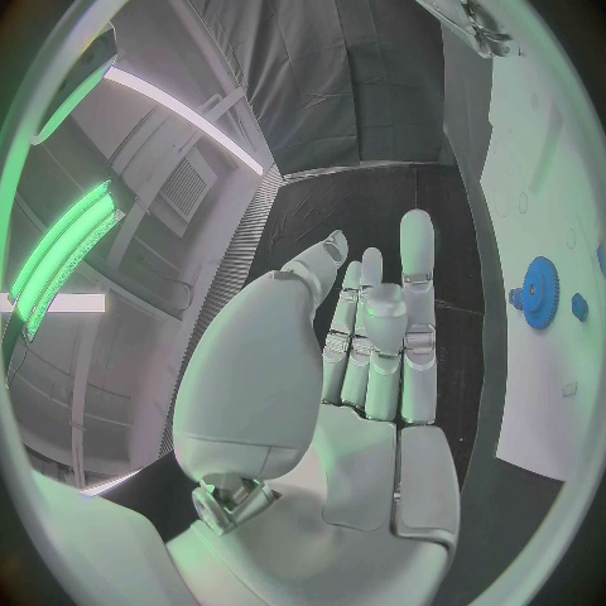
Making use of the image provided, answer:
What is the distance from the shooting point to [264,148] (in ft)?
6.095

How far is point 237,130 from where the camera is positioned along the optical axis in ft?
5.310

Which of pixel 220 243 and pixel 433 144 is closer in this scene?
pixel 433 144

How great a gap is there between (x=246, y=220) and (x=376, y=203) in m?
1.170

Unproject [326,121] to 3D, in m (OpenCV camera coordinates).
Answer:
(0.123, -0.923, 0.838)

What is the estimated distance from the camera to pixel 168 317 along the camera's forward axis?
1.209m

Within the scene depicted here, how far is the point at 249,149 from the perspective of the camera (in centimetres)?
176.6

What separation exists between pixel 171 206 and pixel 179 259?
1.333 feet

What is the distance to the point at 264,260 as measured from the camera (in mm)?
1208

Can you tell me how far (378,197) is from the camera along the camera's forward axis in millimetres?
963

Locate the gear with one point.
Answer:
[539,292]

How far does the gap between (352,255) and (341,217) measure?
0.880 ft

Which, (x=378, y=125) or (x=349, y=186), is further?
(x=349, y=186)

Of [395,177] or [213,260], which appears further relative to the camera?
[213,260]

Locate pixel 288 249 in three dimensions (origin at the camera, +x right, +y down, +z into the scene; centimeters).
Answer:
(-12.5, -30.2, 113.7)

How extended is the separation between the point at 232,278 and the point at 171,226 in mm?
749

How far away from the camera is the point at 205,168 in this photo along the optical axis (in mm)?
1359

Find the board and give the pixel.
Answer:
(535, 152)

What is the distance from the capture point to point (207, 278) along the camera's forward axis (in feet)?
4.831
